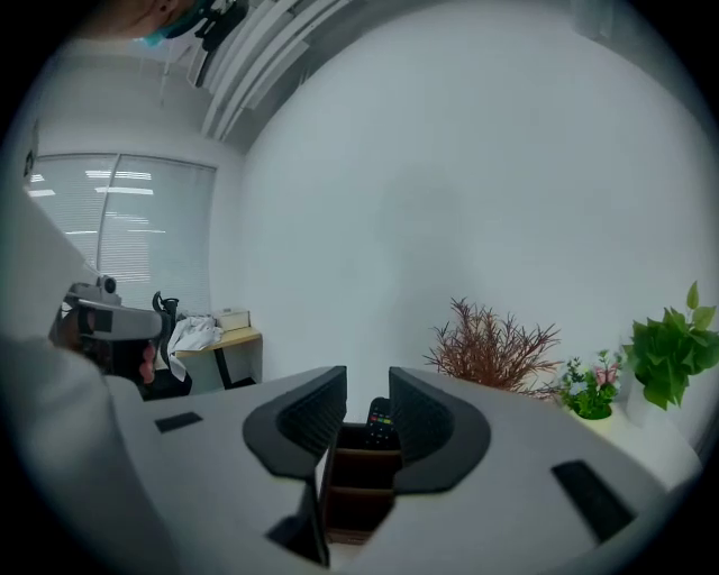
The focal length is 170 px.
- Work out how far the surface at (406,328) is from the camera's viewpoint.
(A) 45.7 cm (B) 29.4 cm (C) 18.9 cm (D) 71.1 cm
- A
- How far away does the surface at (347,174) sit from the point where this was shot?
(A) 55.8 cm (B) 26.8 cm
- A
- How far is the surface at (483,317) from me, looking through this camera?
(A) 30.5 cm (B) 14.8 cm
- A
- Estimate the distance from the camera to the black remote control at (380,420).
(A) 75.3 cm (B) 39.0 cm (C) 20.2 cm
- C
